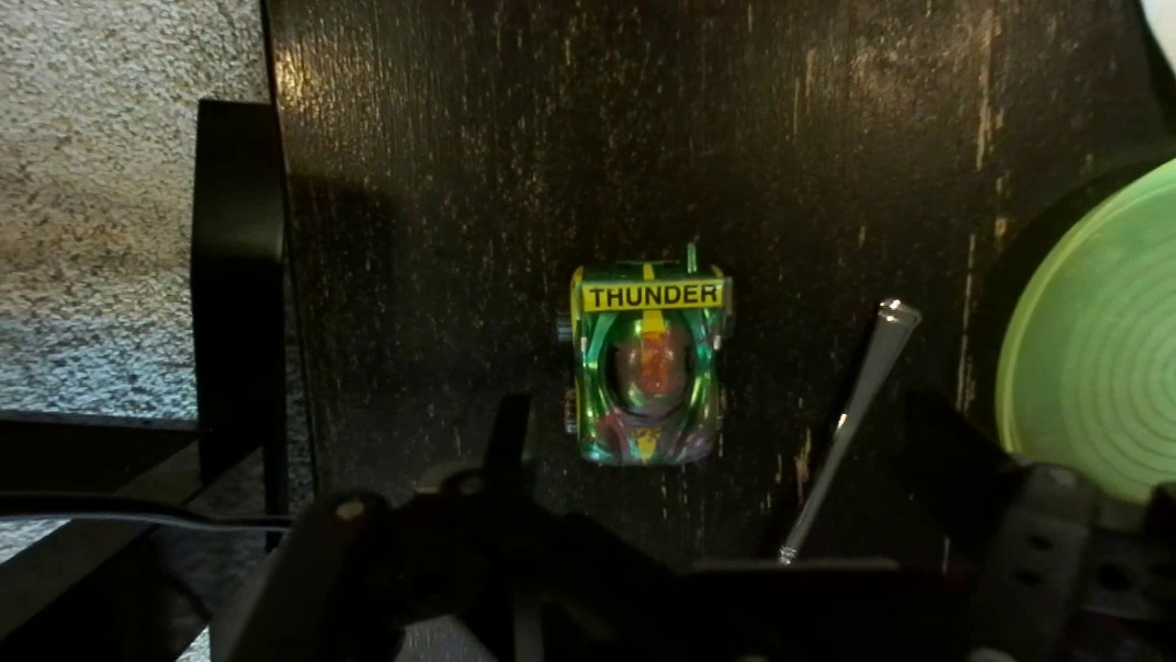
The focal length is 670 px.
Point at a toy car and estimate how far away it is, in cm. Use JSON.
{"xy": [647, 323], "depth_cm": 22.8}
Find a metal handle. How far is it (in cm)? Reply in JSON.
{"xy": [896, 323], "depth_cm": 27.2}
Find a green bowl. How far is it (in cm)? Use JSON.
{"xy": [1088, 350], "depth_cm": 27.7}
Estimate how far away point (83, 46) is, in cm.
61.0
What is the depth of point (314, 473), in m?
0.27
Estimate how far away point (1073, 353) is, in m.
0.28
